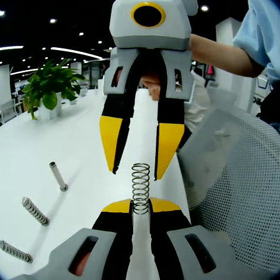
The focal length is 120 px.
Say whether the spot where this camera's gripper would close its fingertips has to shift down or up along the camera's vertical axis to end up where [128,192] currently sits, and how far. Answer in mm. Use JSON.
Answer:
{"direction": "down", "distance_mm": 27}

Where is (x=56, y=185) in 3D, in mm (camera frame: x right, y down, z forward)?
(-159, 86, 188)

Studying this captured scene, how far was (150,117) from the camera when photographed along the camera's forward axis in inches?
20.94

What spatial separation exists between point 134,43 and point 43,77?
1.726 ft

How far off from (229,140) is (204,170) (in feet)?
0.242

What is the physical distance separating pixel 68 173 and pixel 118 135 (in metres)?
0.192

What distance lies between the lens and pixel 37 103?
428mm

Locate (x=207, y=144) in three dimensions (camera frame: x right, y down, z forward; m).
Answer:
(0.137, 0.008, 0.224)

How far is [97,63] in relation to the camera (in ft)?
15.297

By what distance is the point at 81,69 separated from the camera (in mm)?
4667

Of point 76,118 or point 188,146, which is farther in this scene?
point 76,118

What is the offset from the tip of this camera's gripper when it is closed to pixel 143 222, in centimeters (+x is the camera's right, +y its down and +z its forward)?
(0.4, 5.5, 3.2)

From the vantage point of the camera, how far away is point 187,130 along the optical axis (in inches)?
34.84

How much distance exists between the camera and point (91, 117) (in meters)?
0.524

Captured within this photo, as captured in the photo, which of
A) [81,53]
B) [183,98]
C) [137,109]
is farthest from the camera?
[81,53]

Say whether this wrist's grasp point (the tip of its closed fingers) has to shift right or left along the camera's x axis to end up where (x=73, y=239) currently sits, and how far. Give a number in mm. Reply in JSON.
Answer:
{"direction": "left", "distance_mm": 37}

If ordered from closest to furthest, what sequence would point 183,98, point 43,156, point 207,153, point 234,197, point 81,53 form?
point 183,98 < point 234,197 < point 207,153 < point 43,156 < point 81,53

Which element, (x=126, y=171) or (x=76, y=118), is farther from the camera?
(x=76, y=118)

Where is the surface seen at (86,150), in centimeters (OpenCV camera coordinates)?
(-13.8, 2.6, 29.7)

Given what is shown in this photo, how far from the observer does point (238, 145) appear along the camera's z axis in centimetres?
16.3

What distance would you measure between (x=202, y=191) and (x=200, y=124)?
0.146 metres

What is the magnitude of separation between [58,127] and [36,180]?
0.966 feet

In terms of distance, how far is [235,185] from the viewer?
144 millimetres

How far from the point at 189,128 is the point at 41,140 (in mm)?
956

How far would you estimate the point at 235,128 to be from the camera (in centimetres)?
17.5

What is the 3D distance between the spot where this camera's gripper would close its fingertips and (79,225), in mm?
107

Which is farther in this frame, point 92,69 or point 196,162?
point 92,69
